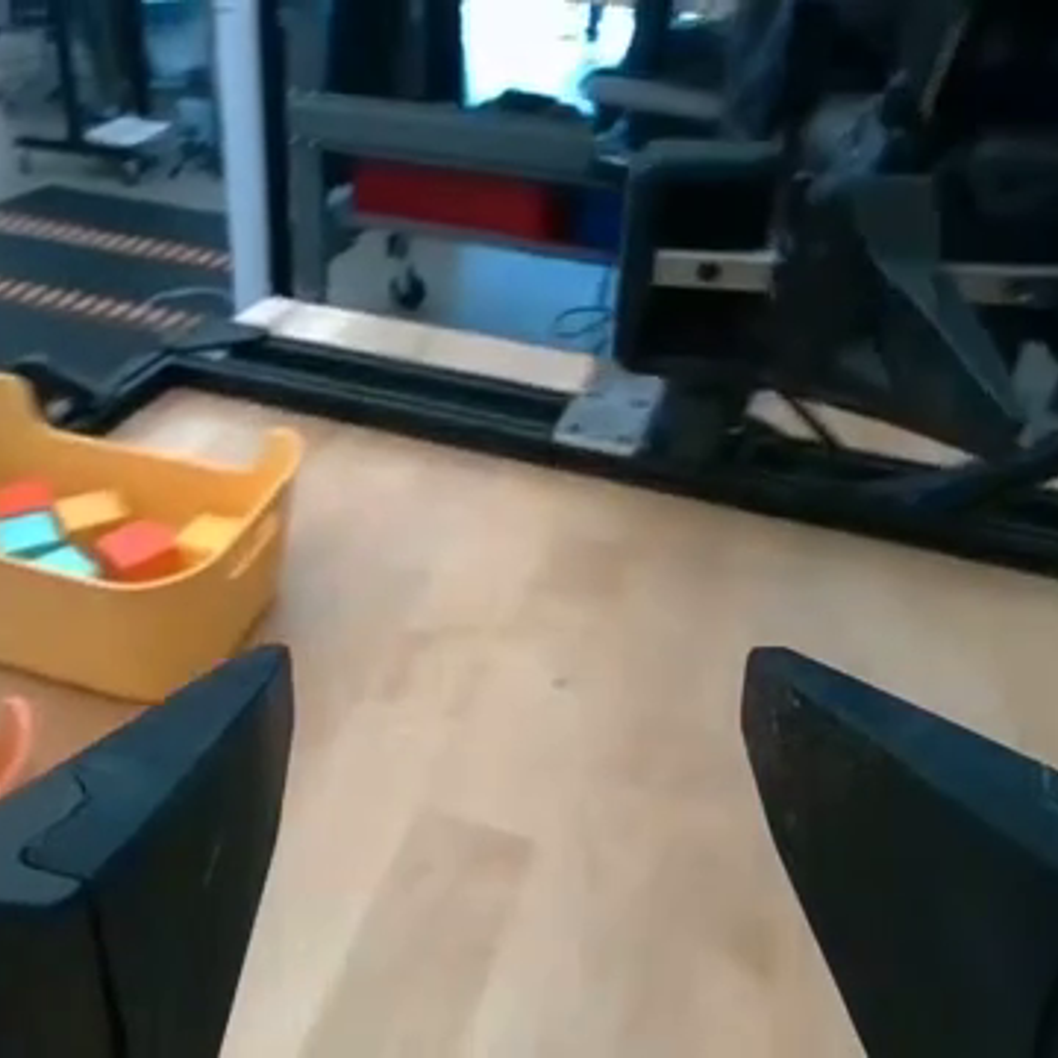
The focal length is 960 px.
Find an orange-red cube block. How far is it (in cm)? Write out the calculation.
Location: (139, 553)
Edge pixels: (101, 562), (175, 541)
Size in the image = √((175 - 101)² + (562 - 541)²) = 77 px
Real size ≈ 3.6 cm
Distance = focal length × real size / size in the image = 960 × 3.6 / 77 = 44.9 cm
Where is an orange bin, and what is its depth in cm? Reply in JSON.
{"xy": [124, 642], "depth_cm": 39.0}
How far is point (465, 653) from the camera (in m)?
0.462
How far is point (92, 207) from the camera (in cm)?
397.2
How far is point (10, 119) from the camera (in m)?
4.812
